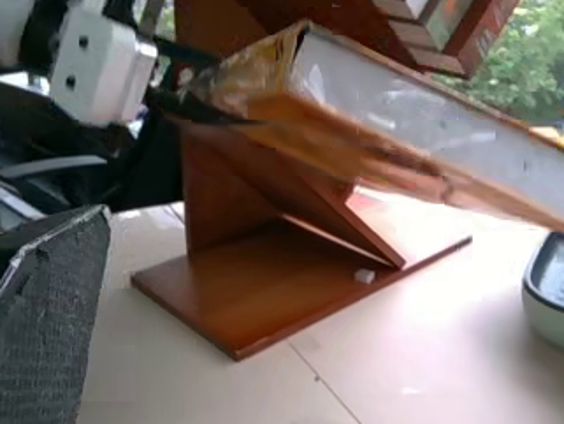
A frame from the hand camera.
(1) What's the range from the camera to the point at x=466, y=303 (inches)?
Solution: 21.4 in
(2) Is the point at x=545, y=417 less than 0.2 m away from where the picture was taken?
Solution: No
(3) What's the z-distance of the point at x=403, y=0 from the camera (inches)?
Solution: 17.9 in
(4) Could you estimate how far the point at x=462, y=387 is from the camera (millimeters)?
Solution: 449 mm
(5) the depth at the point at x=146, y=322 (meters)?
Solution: 0.549 m
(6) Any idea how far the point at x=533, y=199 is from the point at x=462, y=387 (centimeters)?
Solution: 15.5 cm
